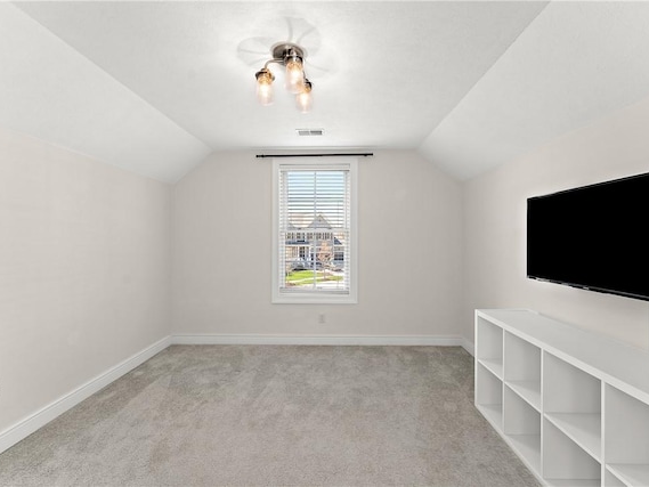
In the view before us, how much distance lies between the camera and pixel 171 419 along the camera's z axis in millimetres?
2753

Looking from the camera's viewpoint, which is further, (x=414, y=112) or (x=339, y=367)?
(x=339, y=367)

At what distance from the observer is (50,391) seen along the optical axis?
2784mm

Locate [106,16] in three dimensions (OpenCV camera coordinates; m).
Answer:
(-1.10, -1.15, 1.88)

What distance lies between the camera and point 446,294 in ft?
15.1

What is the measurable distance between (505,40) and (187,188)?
12.8 ft

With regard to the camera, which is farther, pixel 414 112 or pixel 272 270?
pixel 272 270

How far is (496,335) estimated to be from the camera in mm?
2787

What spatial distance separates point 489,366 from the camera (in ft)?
8.70

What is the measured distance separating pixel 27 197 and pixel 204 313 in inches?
99.6

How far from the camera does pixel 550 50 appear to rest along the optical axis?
1966 mm

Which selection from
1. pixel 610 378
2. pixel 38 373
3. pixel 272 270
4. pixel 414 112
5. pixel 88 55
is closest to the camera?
pixel 610 378

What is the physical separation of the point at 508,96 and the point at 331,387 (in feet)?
9.08

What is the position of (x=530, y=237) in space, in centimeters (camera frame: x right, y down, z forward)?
(154, -4, 268)

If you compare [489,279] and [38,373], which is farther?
[489,279]

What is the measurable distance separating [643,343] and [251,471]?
89.6 inches

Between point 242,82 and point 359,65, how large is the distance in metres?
0.87

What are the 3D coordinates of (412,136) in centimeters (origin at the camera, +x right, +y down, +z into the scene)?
(97, -118, 399)

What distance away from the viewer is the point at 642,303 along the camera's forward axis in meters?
1.91

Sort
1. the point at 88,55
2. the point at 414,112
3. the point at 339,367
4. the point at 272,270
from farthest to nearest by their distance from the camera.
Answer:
the point at 272,270 > the point at 339,367 > the point at 414,112 > the point at 88,55

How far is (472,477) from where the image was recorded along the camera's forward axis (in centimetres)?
204

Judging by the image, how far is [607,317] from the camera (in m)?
2.15

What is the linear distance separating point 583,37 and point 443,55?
728mm
